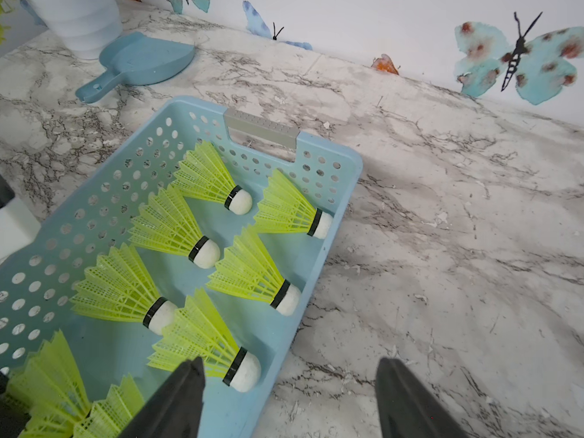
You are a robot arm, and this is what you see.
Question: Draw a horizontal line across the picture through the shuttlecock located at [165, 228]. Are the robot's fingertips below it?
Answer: Yes.

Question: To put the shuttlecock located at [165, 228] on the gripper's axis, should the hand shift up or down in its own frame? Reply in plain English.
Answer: For pointing at the shuttlecock located at [165, 228], the required vertical shift in the tool frame is down.

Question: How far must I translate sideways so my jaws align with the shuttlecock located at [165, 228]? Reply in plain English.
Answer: For the shuttlecock located at [165, 228]: 4.4 in to the left.

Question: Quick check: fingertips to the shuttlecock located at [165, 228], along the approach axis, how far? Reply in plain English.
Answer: 6.8 in more.

